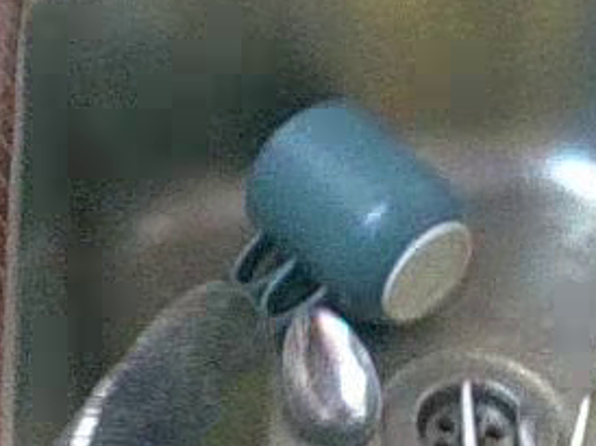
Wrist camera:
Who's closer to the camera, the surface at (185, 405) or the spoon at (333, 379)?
the surface at (185, 405)
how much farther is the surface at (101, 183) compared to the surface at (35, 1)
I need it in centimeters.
approximately 6.4 cm
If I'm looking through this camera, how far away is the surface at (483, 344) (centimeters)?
approximately 40.0 cm
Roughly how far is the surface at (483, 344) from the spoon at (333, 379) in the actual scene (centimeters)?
approximately 7.5 cm
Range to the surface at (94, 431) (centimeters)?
approximately 7.0 cm
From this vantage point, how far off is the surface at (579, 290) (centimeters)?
approximately 42.4 cm
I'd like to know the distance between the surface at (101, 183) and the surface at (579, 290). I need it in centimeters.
approximately 23.7 cm
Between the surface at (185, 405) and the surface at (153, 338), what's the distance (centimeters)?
approximately 1.3 cm
